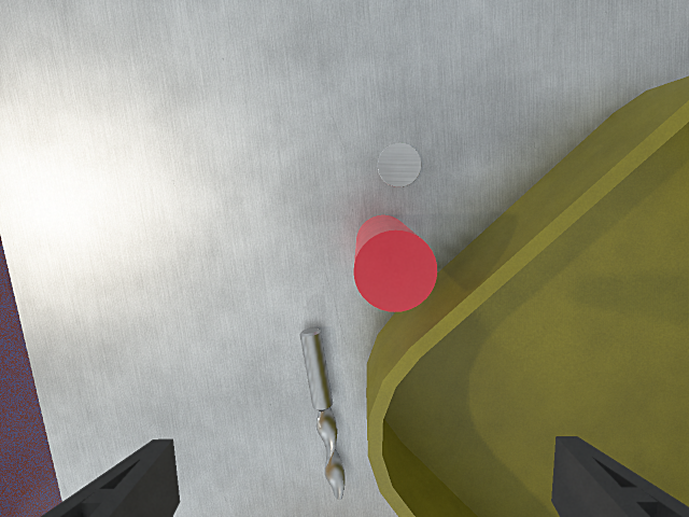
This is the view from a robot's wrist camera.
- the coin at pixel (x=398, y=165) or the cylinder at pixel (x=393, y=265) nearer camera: the cylinder
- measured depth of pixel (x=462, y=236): 23.8 cm
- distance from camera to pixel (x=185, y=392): 26.0 cm
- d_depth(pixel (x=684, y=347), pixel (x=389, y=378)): 5.1 cm
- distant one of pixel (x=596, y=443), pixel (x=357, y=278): pixel (x=596, y=443)
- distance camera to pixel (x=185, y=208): 24.2 cm
